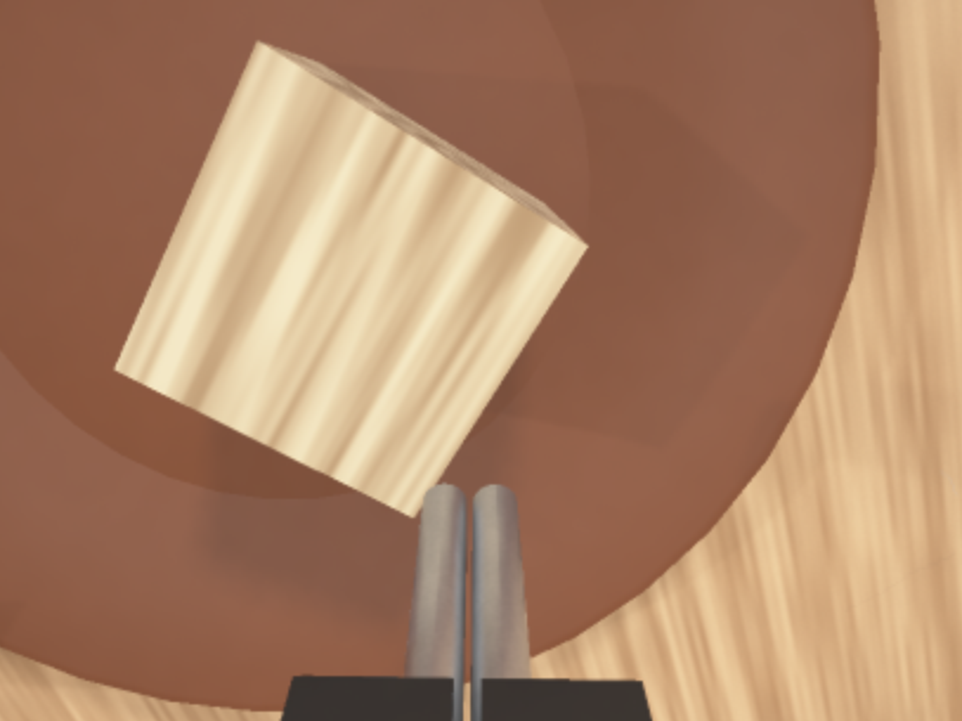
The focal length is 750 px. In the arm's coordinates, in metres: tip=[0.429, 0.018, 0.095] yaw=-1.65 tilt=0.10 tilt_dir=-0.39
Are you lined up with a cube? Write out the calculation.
Cube: at (346, 282)
Spot straight below the gripper: (462, 382)
Error right in the picture ≈ -0.020 m
Error up in the picture ≈ 0.038 m
Picture right, in the arm's axes = (cos(yaw), sin(yaw)) = (cos(-1.65), sin(-1.65)) = (-0.079, -0.997)
Picture up, in the arm's axes = (-sin(yaw), cos(yaw)) = (0.997, -0.079)
Move = error right · picture right + error up · picture up = -0.020 · (-0.079, -0.997) + 0.038 · (0.997, -0.079) = (0.039, 0.017) m
Target = tip + move = (0.429, 0.018) + (0.039, 0.017) = (0.468, 0.035) m
Length of the move = √(0.039² + 0.017²) = 0.043 m
Lined up (within 0.02 m)? 0.043 ≥ 0.02, so no
